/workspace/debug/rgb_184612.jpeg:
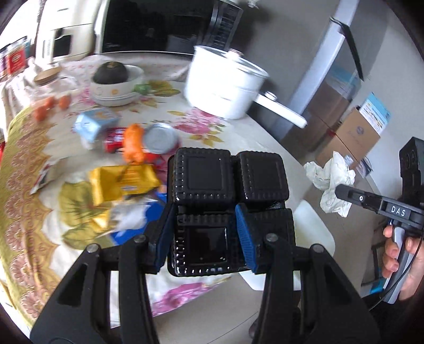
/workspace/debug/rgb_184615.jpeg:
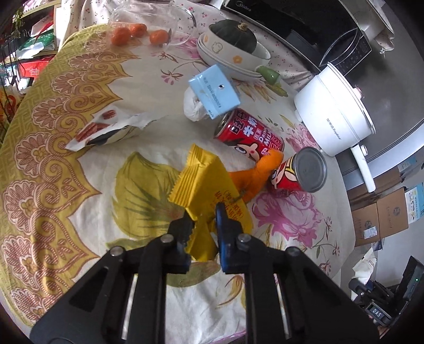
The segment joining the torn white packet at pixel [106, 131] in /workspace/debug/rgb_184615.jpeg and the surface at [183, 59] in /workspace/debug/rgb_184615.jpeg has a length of 237mm.
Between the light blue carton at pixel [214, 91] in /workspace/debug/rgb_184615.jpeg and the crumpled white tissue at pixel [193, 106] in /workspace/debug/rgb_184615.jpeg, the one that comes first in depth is the light blue carton.
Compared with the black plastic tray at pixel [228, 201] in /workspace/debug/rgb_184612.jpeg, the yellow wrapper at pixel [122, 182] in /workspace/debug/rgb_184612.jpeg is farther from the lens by 116mm.
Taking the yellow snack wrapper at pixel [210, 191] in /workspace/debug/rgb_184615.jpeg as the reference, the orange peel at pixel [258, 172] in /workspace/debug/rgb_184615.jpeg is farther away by 62mm.
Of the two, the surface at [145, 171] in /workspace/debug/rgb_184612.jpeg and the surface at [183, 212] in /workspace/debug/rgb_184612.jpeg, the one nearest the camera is the surface at [183, 212] in /workspace/debug/rgb_184612.jpeg.
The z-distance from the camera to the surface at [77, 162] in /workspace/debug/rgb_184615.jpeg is 127mm.
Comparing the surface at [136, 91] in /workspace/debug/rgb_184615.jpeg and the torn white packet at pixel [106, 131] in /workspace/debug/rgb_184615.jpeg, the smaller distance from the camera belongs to the torn white packet at pixel [106, 131] in /workspace/debug/rgb_184615.jpeg.
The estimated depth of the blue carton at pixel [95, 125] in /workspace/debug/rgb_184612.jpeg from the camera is 208mm.
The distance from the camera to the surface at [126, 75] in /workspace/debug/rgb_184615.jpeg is 195mm.
